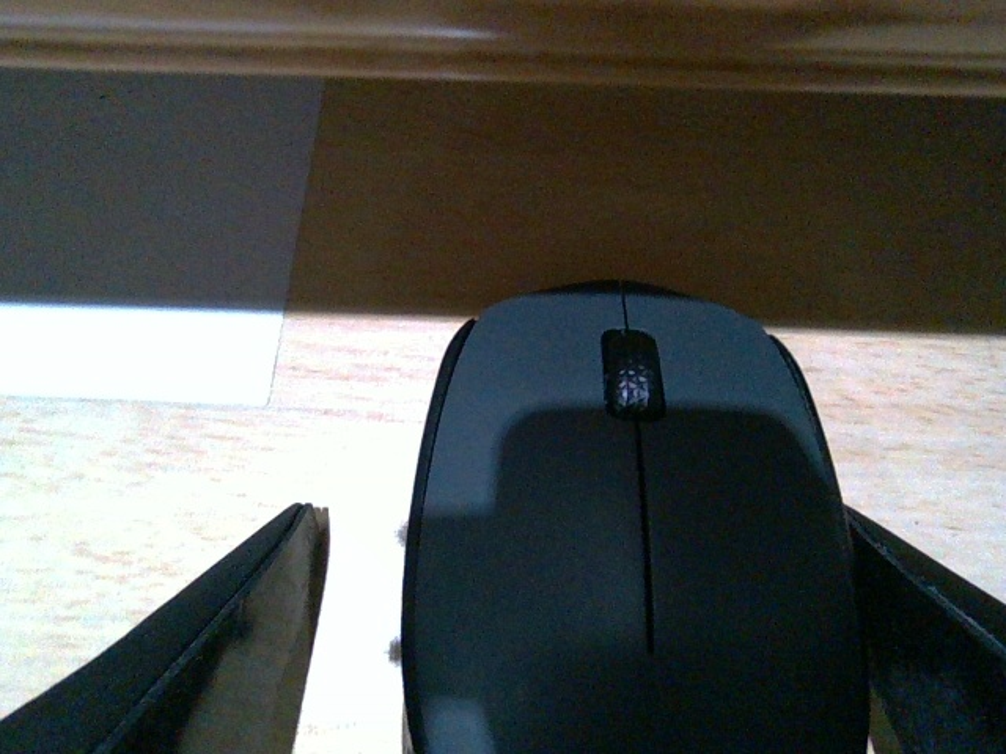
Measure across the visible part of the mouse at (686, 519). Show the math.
Real size ≈ 5.7 cm
Opposite edges: (411, 519), (846, 519)
Size in the image = 846 − 411 = 435 px
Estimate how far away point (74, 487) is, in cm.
10.7
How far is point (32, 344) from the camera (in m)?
0.115
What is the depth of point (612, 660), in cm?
7.2
